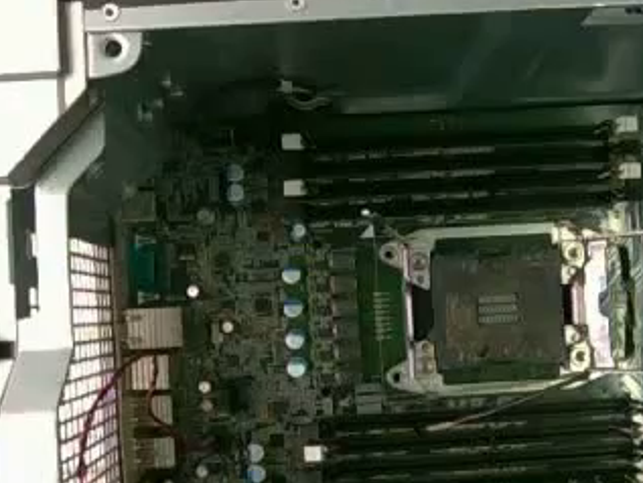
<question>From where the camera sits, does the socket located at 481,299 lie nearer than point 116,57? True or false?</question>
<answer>false</answer>
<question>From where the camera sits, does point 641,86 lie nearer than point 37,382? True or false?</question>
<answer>false</answer>
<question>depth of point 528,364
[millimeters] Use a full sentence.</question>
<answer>By my estimate, point 528,364 is 356 mm from the camera.</answer>
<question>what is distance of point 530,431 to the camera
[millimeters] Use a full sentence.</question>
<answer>The image puts point 530,431 at a depth of 353 mm.</answer>
